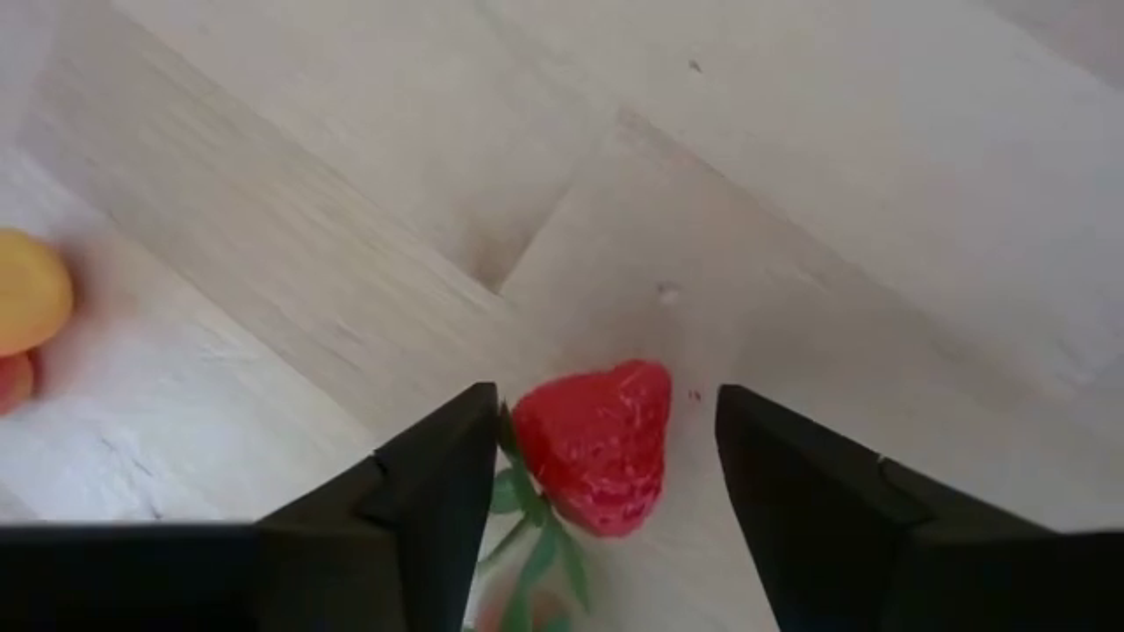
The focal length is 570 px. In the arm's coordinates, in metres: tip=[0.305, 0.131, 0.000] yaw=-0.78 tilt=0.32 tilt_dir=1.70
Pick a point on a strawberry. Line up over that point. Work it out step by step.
Strawberry: pixel (598, 446)
Going straight down, the gripper lands at: (614, 410)
Error right in the image: about -0.001 m
Error up in the image: about -0.002 m
Image right, in the arm's axes = (cos(yaw), sin(yaw)) = (cos(-0.78), sin(-0.78)) = (0.711, -0.703)
Image up, in the arm's axes = (-sin(yaw), cos(yaw)) = (0.703, 0.711)
Move = error right * image right + error up * image up = -0.001 * (0.711, -0.703) + (-0.002) * (0.703, 0.711) = (-0.002, -0.001) m
Target = tip + move = (0.305, 0.131) + (-0.002, -0.001) = (0.303, 0.130) m
Length of the move = sqrt((-0.002)^2 + (-0.001)^2) = 0.002 m
Lined up to begin with (within 0.02 m)? 0.002 < 0.02, so yes
